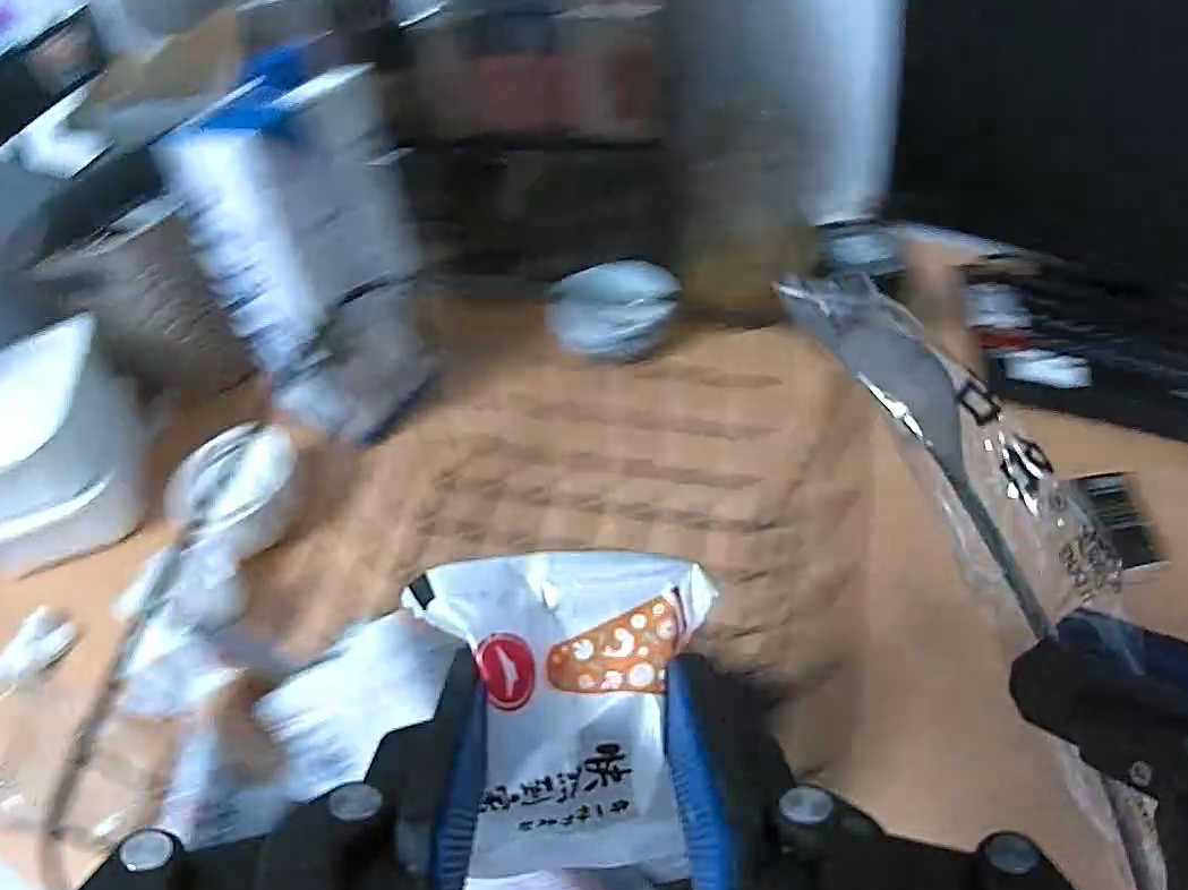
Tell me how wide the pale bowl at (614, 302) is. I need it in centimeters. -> 7.6 cm.
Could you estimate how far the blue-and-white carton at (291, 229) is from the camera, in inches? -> 10.8 in.
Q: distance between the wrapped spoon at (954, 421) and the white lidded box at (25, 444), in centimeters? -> 39.6 cm.
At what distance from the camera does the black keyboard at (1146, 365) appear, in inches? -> 13.6 in.
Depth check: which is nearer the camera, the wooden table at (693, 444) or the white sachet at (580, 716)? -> The white sachet.
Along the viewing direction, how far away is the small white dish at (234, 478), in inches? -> 13.2 in.
